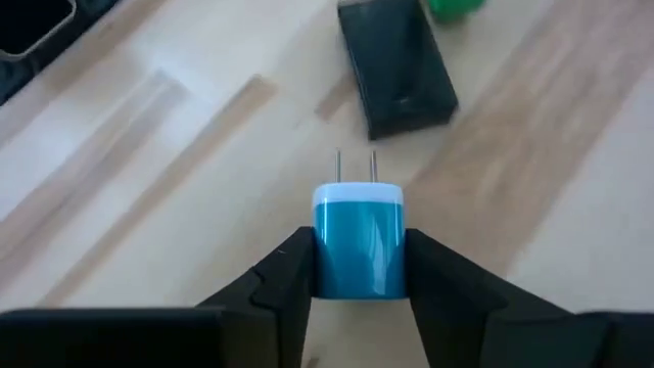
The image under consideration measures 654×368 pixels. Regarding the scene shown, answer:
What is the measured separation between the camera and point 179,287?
0.129m

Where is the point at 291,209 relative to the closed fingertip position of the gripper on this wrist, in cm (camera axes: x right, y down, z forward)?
(-2.4, -0.9, 2.5)

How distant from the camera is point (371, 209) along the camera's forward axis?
9.9 centimetres

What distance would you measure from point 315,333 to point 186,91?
12.4cm

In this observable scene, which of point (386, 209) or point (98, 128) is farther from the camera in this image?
point (98, 128)

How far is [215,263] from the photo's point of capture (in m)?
0.131

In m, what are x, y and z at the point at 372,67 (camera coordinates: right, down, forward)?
(0.018, -0.046, 0.130)

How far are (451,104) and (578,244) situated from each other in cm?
6.7

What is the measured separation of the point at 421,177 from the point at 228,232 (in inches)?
3.16

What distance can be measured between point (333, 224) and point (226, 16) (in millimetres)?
133

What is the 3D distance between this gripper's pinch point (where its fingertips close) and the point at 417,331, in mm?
39

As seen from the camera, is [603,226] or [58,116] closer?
[603,226]

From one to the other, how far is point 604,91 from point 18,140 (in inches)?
10.46

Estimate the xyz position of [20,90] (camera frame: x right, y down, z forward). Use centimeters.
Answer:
(-16.0, -5.0, 17.3)

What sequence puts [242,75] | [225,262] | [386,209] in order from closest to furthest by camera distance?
1. [386,209]
2. [225,262]
3. [242,75]

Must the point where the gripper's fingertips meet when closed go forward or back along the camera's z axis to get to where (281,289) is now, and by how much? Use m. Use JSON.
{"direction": "back", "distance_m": 0.043}

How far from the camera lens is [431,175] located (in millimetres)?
131

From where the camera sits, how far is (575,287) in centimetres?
11.2

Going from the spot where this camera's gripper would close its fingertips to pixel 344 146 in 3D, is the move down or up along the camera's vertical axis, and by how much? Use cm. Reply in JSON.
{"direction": "up", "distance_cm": 3.5}

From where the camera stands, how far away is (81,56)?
175 millimetres

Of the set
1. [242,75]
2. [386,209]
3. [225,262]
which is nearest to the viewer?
[386,209]

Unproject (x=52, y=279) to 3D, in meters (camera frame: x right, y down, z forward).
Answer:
(-0.114, 0.039, 0.137)

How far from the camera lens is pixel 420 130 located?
5.41 inches

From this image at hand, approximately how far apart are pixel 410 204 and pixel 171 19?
156 millimetres

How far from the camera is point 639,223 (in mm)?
116

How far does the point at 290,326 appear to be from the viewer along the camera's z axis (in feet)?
0.234

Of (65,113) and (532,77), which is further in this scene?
(65,113)
